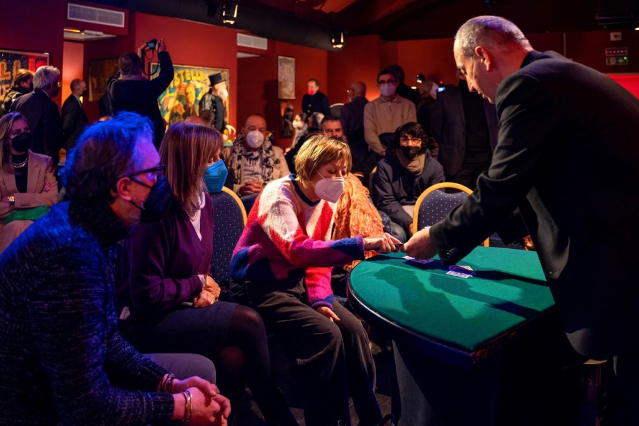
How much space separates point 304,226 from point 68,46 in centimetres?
1371

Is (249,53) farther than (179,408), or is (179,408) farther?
(249,53)

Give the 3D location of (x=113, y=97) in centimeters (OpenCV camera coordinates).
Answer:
(-166, -93, 466)

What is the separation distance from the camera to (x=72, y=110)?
26.8 feet

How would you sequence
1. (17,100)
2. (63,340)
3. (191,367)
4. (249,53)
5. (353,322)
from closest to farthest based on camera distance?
(63,340)
(191,367)
(353,322)
(17,100)
(249,53)

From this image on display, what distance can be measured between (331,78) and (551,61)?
1481 cm

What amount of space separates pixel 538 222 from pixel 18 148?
3042 mm

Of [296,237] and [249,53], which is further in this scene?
[249,53]

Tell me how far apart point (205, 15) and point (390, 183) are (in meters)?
5.91

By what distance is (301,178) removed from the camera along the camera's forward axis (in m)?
2.57

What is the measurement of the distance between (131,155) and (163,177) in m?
0.12

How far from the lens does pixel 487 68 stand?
1.82m

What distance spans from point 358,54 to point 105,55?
6.89 m

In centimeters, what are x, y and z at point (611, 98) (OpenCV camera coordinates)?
(78, -31, 155)

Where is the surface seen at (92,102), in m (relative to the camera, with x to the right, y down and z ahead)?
(-4.63, -2.25, 11.80)

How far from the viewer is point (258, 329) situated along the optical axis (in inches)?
87.0

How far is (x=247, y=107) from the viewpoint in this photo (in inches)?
584

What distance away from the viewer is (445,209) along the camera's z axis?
349 centimetres

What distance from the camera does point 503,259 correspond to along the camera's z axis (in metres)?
2.47

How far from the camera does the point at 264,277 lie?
247 centimetres

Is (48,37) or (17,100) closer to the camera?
(17,100)

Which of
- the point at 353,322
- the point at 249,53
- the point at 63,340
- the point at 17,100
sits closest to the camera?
the point at 63,340

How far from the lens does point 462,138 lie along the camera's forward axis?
522 cm
